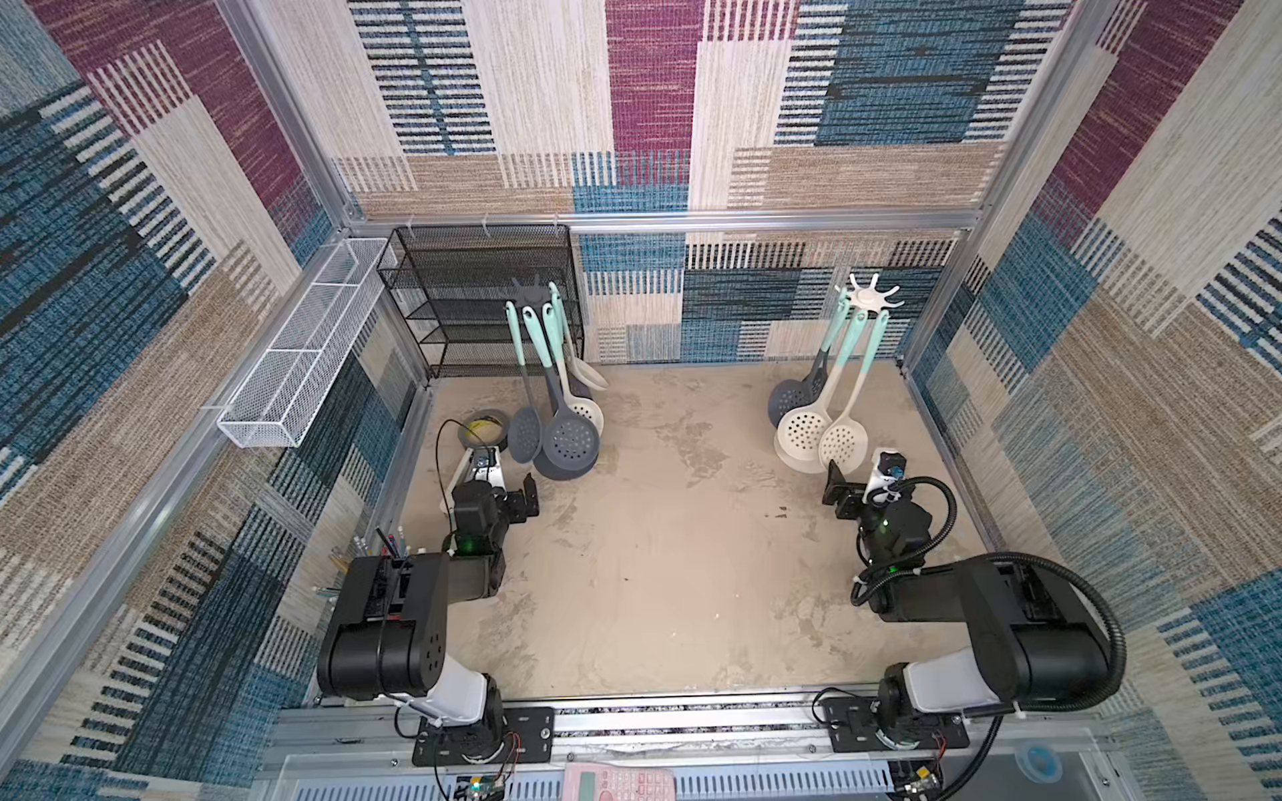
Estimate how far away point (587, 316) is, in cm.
115.2
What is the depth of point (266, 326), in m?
0.752
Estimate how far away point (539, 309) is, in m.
0.748
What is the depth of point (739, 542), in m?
0.944
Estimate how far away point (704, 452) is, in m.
1.071
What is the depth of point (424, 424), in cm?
115.6
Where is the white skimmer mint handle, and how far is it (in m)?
(589, 375), 1.065 m
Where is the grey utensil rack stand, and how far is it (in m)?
(533, 296), 0.762 m
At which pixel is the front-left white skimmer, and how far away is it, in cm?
(584, 412), 95.4 cm
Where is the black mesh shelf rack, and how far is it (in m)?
(453, 282), 1.082 m
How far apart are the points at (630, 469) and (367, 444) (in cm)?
53.7
